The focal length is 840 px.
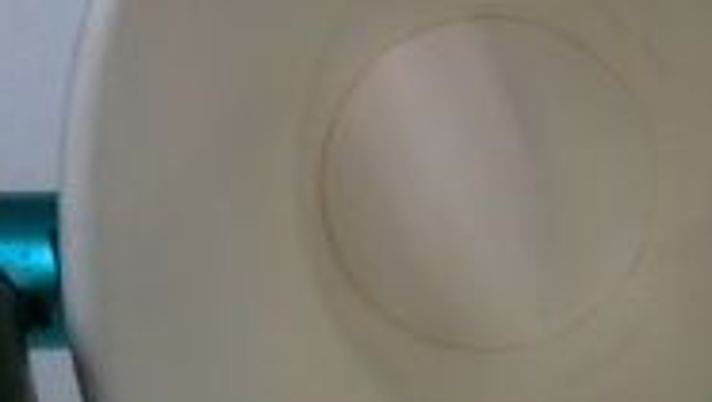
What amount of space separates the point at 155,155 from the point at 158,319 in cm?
1.5

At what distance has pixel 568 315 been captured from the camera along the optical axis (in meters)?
0.109

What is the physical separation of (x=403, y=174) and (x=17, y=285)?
0.051m

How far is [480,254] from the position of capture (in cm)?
11.1

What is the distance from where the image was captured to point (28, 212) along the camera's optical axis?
8.3 cm

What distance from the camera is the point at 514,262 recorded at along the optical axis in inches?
4.33

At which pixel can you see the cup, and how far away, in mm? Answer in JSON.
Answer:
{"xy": [534, 197], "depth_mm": 110}

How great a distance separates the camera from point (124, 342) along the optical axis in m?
0.073

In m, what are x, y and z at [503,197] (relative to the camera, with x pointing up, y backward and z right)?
(0.001, -0.110, 0.020)

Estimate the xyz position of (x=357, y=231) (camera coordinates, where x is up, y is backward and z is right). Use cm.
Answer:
(-0.4, -11.3, 0.1)

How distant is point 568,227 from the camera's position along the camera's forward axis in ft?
0.358

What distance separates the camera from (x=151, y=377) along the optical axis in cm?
7.4

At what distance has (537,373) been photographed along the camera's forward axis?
10.4cm
